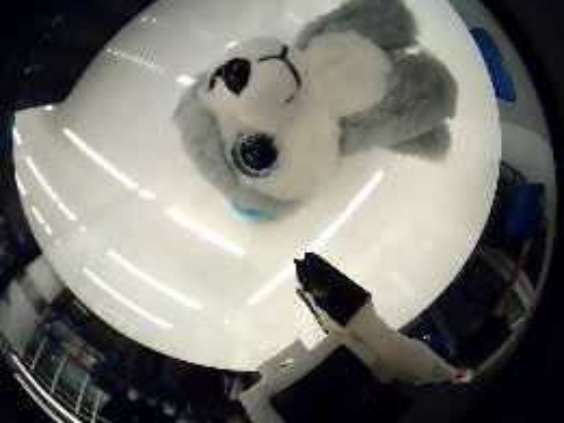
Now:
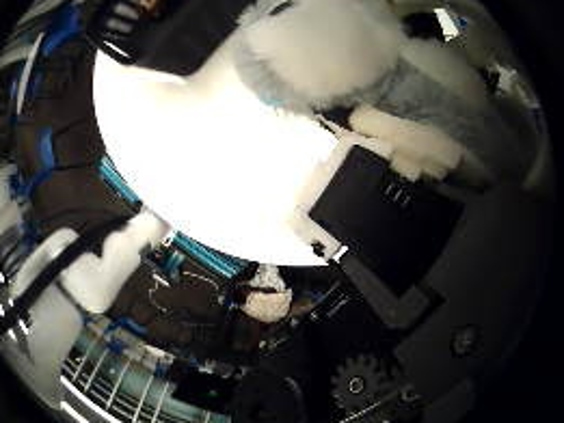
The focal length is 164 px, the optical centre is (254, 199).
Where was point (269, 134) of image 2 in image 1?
[143, 240]
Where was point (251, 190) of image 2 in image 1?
[132, 298]
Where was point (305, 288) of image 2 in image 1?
hidden
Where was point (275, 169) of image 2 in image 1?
[158, 289]
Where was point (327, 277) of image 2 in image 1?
hidden
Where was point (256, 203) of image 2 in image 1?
[140, 312]
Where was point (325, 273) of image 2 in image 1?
hidden
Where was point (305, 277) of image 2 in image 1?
hidden
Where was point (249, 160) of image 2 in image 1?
[121, 265]
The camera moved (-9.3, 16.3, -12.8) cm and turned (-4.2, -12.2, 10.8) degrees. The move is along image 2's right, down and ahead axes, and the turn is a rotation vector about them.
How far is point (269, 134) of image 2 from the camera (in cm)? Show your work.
In image 1: (143, 240)
Lens distortion: too large to triangulate
Depth ≈ 28.6 cm
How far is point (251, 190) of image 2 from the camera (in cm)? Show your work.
In image 1: (132, 298)
Lens distortion: too large to triangulate
Depth ≈ 33.2 cm
